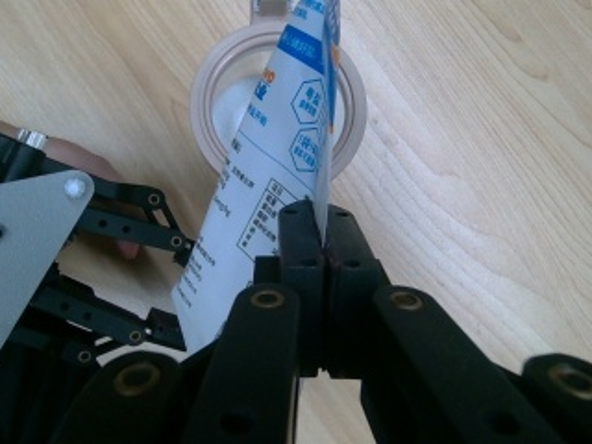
- How far is pixel (581, 269) from me, looking through this camera, in m?
- 0.294 meters
- Say the depth of the container at (211, 102). Give it in m.
- 0.178 meters
- From where this photo was taken, how far away is pixel (278, 206), in m?
- 0.140 meters
- Determine the distance from pixel (187, 209) to the container at (211, 102). Give it in m.
- 0.103 meters
